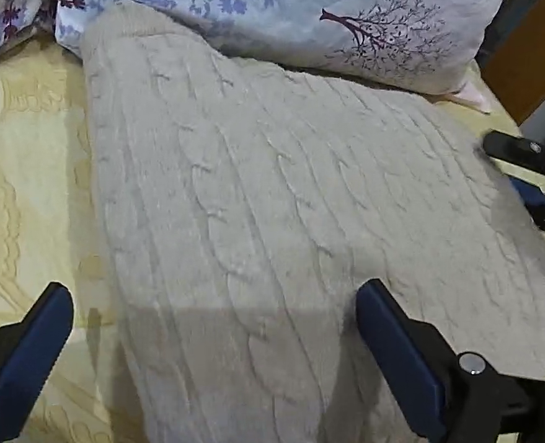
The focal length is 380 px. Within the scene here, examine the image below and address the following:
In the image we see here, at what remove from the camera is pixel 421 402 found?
8.0 cm

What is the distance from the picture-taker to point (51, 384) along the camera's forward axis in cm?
11.0

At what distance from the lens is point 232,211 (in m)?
0.123

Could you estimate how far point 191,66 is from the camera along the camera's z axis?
15.0 centimetres

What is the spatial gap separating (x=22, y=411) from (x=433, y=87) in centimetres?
36.9

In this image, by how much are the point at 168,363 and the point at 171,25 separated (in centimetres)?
15.1

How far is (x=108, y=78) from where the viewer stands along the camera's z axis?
135mm

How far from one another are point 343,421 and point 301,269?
0.053 meters

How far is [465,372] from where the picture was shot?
0.252 ft

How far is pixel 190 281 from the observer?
0.354 feet

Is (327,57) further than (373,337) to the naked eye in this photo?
Yes

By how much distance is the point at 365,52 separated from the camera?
0.798 feet

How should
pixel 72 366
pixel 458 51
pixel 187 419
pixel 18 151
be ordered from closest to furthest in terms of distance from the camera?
pixel 187 419
pixel 72 366
pixel 18 151
pixel 458 51

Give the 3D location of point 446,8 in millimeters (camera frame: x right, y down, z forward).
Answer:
(137, -153, 233)

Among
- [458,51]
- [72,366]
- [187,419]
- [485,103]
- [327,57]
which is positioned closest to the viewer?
[187,419]

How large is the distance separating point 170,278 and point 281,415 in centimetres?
5.3

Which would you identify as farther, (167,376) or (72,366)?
(72,366)

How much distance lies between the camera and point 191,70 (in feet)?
0.489

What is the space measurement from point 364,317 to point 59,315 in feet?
0.308

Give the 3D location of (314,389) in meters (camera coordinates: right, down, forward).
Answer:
(0.014, 0.052, 0.110)

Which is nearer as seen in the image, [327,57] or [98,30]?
[98,30]

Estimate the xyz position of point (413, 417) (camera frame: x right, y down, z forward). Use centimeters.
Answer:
(3.6, 4.9, 8.1)

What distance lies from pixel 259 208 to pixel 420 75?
0.779 ft
